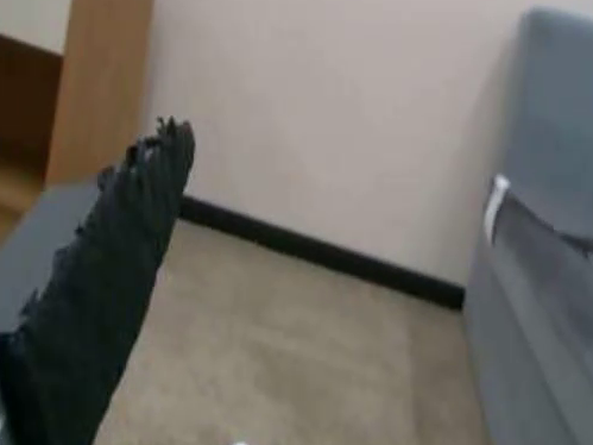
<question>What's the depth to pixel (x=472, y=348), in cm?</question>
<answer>Approx. 117.7 centimeters</answer>
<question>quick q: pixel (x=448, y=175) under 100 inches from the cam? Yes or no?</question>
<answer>Yes</answer>
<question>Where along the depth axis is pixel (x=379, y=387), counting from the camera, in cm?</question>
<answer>Approx. 101.8 centimeters</answer>
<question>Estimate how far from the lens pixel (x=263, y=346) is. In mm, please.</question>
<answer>Approx. 1038 millimeters</answer>
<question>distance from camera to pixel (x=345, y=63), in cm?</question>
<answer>Approx. 135.8 centimeters</answer>
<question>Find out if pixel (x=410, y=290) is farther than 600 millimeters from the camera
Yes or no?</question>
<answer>Yes</answer>
